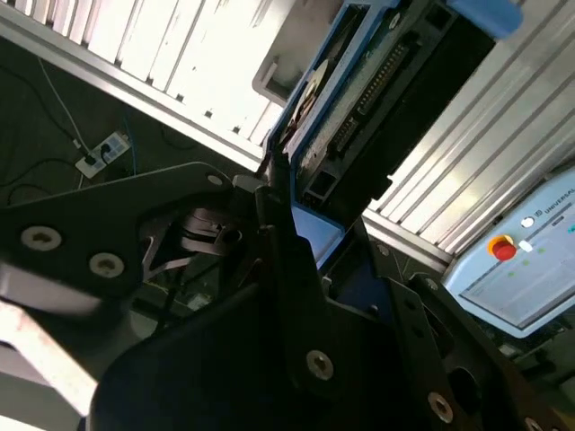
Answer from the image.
1. What is the range offset of the spot at [45, 84] behind the spot at [234, 75], in m? No need to be exact. Tell me briefly.
Looks like 0.79 meters.
2. What distance separates the spot at [190, 157] from the camera, in m? No need to be exact. Tell me briefly.
Approximately 1.36 meters.
3. ok so the spot at [317, 363] and the spot at [351, 188], which one is further away from the camera in this shot
Tell me briefly.
It's the spot at [351, 188].
4. How far is it from the spot at [45, 84] over to the spot at [317, 363], in m? No need to be exact. Tell me briefly.
1.50 meters or so.
5. Can you tell how far the spot at [505, 376] is from the camera, in m? No need to be exact. Tell me briefly.
Roughly 0.09 meters from the viewpoint.
6. Need depth of the spot at [354, 127] from the camera. (in m) No need to be exact. Tell me briefly.
It's 0.11 meters away.
7. what's the real distance the spot at [505, 376] to the spot at [234, 75]
(in m) No need to be exact. Tell me briefly.
It's about 0.42 meters.
